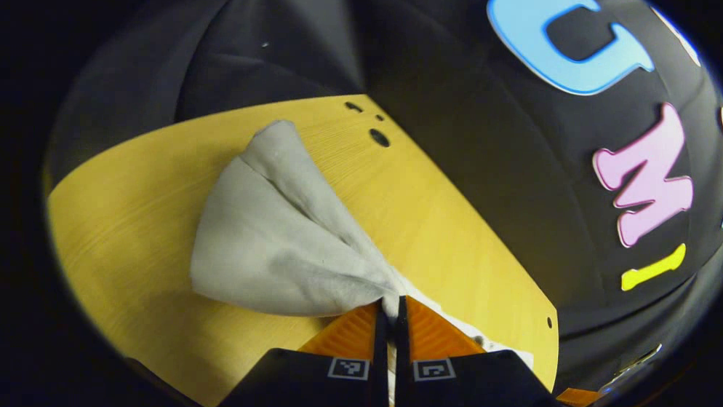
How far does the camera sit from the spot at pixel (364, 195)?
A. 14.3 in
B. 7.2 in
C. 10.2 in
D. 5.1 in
A
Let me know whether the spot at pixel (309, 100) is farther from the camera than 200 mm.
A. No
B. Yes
B
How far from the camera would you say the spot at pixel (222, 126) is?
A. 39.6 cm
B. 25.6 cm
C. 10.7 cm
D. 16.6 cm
B
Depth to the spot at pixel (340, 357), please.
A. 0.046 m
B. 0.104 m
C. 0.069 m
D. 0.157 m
C
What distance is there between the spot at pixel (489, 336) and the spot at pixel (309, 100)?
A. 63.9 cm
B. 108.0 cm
A
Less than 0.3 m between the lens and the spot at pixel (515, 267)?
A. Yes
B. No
B
